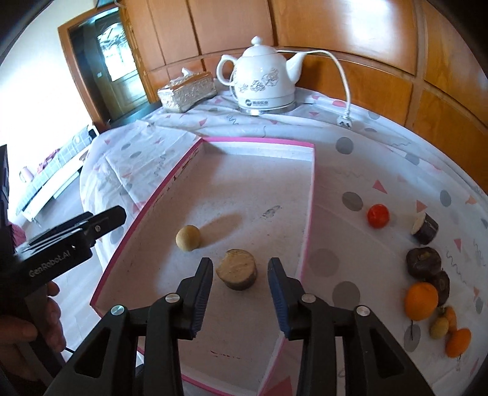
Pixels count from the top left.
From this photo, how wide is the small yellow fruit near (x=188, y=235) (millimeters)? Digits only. 26
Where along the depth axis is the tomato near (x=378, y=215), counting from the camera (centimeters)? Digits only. 16.7
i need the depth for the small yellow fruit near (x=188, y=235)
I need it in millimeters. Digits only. 183
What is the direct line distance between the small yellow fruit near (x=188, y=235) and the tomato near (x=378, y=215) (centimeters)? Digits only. 20.7
